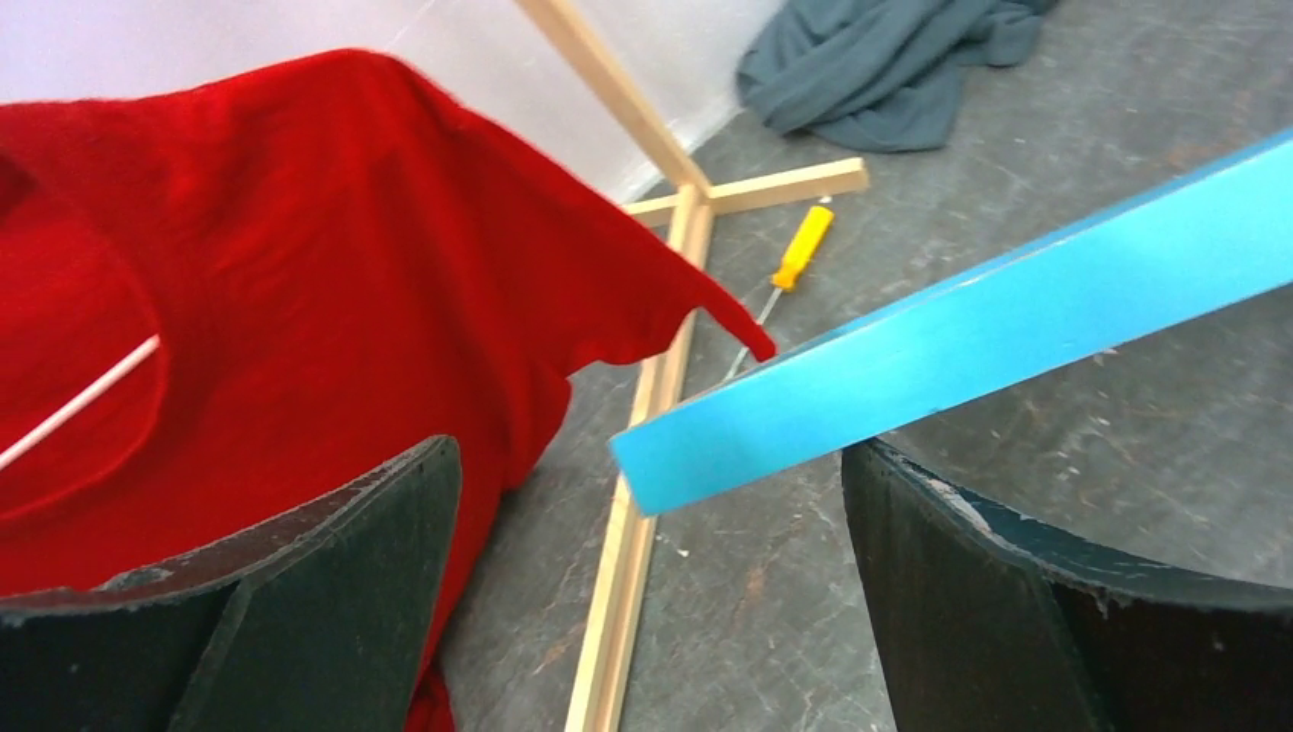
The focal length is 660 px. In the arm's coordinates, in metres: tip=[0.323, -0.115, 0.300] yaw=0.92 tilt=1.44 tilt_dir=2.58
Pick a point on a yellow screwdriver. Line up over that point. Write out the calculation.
Yellow screwdriver: pixel (796, 258)
Going straight down, the gripper lands at: (648, 450)
Offset right in the picture ≈ -0.038 m, ignoring height (the point only appears right of the landing spot because of the viewpoint)
Offset up in the picture ≈ 0.255 m
Picture right, in the arm's axes = (cos(yaw), sin(yaw)) = (cos(0.92), sin(0.92)) = (0.606, 0.796)
Picture up, in the arm's axes = (-sin(yaw), cos(yaw)) = (-0.796, 0.606)
Move = offset right × picture right + offset up × picture up = -0.038 × (0.606, 0.796) + 0.255 × (-0.796, 0.606) = (-0.226, 0.124) m
Goal = tip + move = (0.323, -0.115) + (-0.226, 0.124) = (0.097, 0.009) m
Distance to move = √((-0.226)² + 0.124²) = 0.258 m
Lined up to begin with (within 0.02 m)? 0.258 ≥ 0.02, so no
